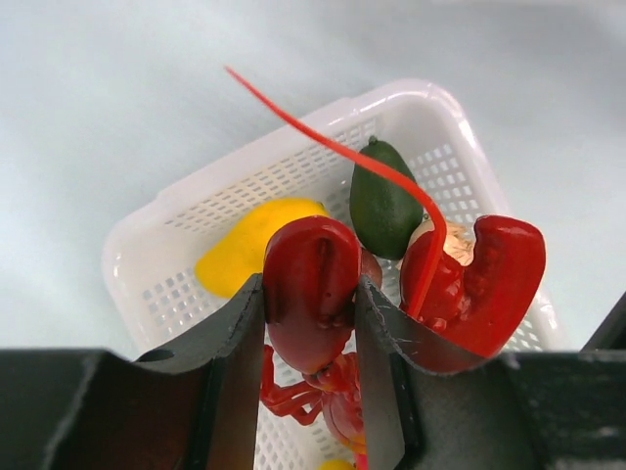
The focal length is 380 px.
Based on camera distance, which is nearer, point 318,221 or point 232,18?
point 318,221

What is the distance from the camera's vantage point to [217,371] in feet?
0.219

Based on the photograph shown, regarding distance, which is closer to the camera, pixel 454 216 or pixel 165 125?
pixel 454 216

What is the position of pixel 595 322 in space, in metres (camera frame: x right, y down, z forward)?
(0.262, 0.085, 0.352)

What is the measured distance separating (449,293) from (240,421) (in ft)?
0.293

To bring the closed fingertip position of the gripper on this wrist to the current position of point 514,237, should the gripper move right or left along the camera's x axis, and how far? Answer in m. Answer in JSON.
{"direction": "right", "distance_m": 0.069}

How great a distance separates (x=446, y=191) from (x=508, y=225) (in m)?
0.141

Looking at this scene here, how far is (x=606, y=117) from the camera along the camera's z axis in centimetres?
33.2

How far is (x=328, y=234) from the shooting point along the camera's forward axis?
0.121m

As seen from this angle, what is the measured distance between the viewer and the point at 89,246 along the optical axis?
36.0cm

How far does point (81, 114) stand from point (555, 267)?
1.521 feet

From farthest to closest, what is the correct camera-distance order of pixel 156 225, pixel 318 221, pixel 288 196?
pixel 288 196
pixel 156 225
pixel 318 221

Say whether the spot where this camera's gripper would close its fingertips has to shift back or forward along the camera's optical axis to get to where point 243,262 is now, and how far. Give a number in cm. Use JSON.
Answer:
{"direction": "forward", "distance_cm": 14.2}

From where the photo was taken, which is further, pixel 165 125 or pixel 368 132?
pixel 165 125

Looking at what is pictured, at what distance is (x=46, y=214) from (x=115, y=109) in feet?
0.402

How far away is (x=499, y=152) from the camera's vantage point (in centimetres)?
33.9

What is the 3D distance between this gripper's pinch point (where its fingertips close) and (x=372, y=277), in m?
0.154

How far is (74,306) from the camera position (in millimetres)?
366

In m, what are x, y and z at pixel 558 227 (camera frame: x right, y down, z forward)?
(0.221, -0.005, 0.343)

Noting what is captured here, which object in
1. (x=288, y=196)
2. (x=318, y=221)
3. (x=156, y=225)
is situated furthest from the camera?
(x=288, y=196)

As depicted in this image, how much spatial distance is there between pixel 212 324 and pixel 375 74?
1.002 ft

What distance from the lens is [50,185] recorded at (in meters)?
0.360

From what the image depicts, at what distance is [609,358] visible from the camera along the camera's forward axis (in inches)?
1.31

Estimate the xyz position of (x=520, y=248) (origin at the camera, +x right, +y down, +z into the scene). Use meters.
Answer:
(0.069, 0.005, 0.128)

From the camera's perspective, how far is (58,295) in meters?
0.367

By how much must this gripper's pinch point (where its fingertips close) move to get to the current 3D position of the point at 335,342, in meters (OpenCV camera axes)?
(0.009, 0.023, -0.007)
